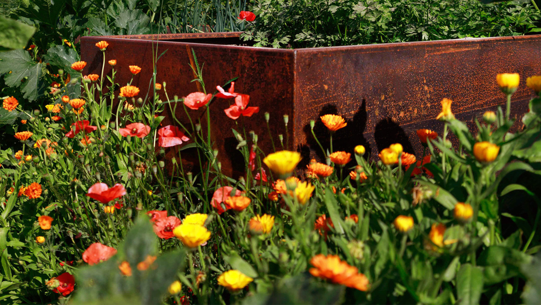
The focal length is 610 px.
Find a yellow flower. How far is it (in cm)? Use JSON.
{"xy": [282, 162], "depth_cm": 87.2}
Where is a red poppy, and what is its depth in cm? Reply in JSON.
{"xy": [106, 192], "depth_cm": 105.5}
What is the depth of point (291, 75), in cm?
118.4
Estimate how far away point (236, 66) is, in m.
1.31
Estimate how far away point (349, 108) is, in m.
1.28
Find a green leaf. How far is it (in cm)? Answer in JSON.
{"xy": [21, 71], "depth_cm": 203.5}
